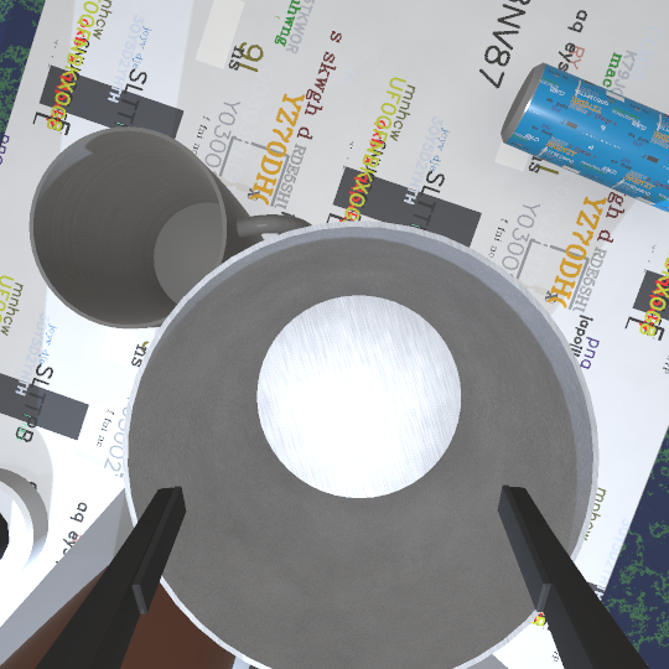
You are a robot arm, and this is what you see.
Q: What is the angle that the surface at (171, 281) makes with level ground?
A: 0 deg
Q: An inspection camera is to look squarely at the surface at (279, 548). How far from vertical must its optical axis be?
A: 83 deg
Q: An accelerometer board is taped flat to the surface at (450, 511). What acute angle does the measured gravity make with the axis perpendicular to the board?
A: 79 deg
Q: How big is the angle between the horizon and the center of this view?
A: 86 deg
